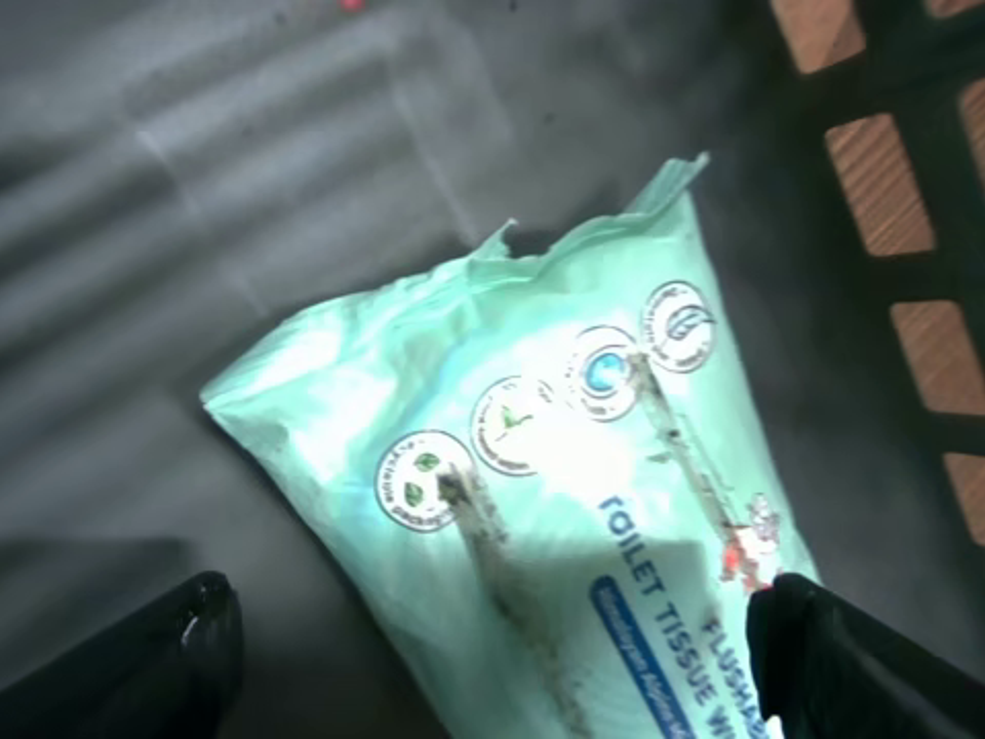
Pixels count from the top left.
Operator: Are the gripper and the green packet aligned to within 1 cm? (yes/no)
Robot: No
Operator: Still short of the green packet after the jaws advance 3 cm straight ahead? (yes/no)
Robot: No
